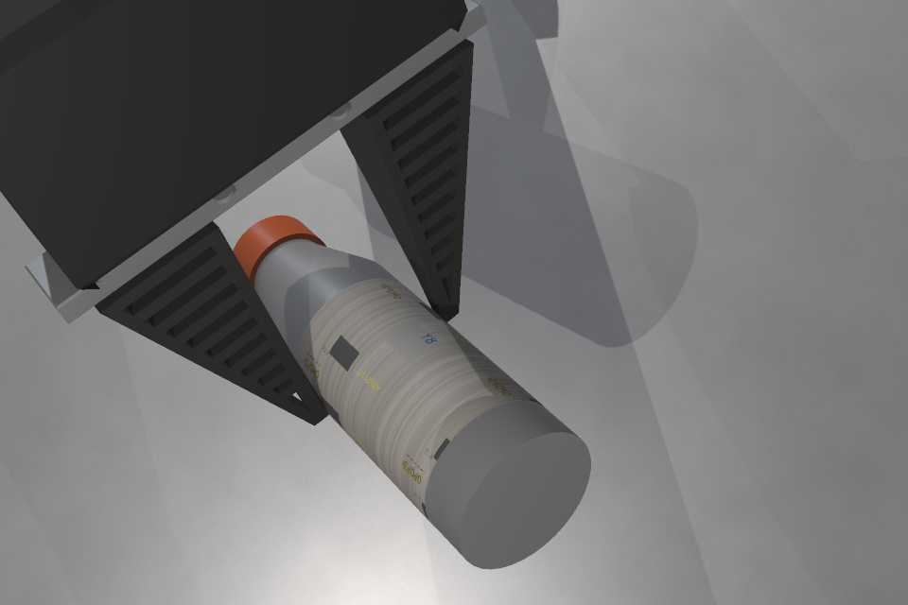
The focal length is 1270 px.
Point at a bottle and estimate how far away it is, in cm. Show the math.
Pixel: (419, 397)
Opposite edges: (348, 435), (454, 329)
Apparent size = sqrt((454 - 348)**2 + (435 - 329)**2) = 150 px
Real size ~ 4.2 cm
Depth = focal length * real size / apparent size = 1270 * 4.2 / 150 = 35.6 cm
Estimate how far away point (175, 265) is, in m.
0.294
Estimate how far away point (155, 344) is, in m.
0.589
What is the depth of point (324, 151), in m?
0.602
